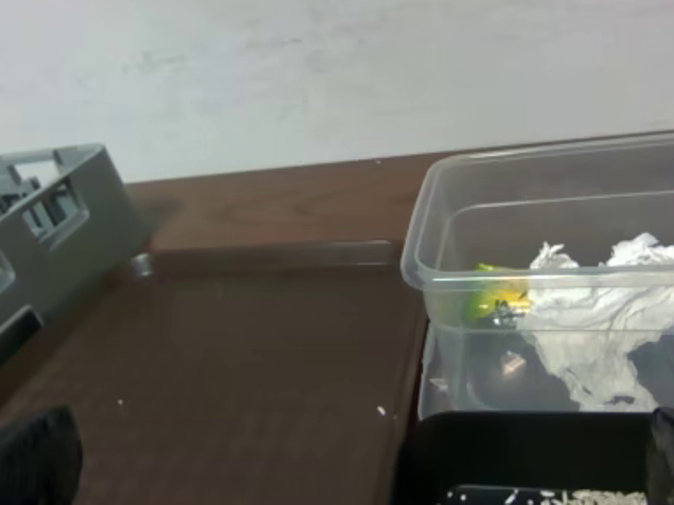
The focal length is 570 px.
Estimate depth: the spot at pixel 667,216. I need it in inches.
12.6
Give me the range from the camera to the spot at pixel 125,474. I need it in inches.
12.5
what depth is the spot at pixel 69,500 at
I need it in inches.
3.8
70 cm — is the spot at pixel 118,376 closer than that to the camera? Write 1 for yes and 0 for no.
1
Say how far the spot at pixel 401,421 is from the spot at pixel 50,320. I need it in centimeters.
30.5
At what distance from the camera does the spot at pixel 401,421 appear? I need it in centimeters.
30.3
